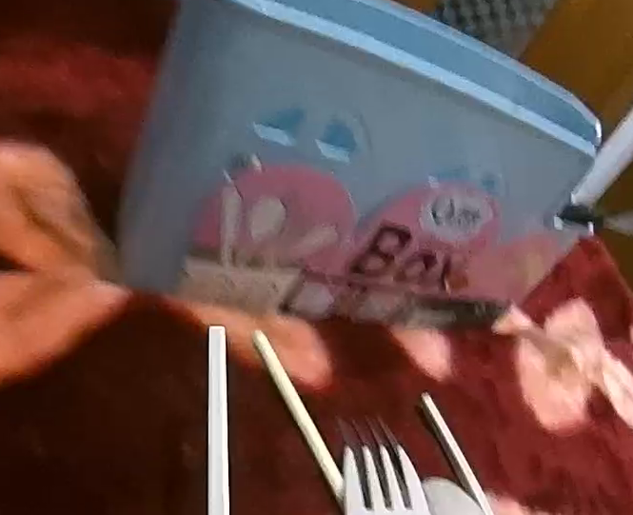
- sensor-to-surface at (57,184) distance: 22.0 centimeters
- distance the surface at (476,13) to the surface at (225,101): 145.7 centimeters
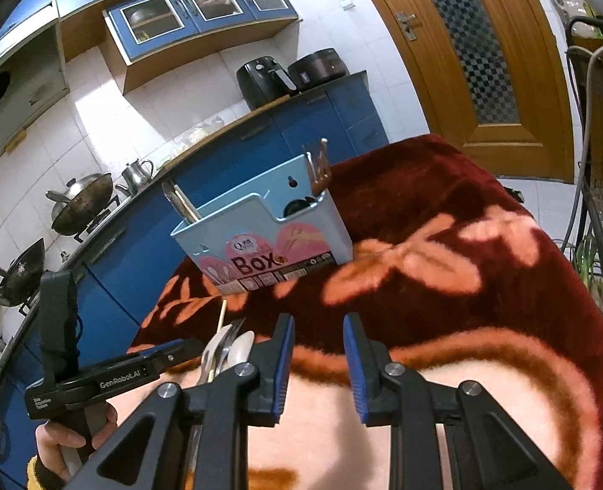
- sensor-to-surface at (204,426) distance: 5.3 centimeters
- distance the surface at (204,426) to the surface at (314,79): 152.8 centimeters
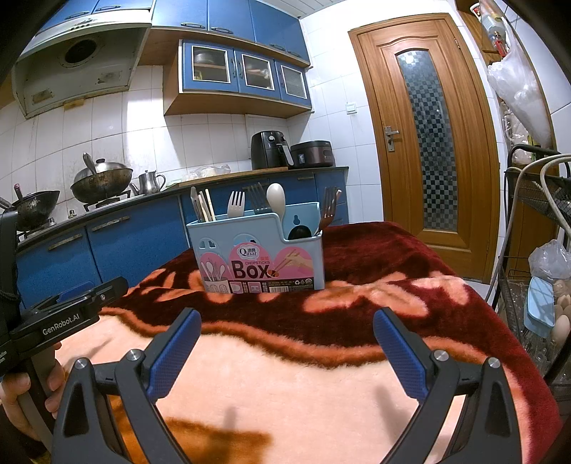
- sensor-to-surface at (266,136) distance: 125.1 centimeters
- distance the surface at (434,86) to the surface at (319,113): 94.7 centimeters
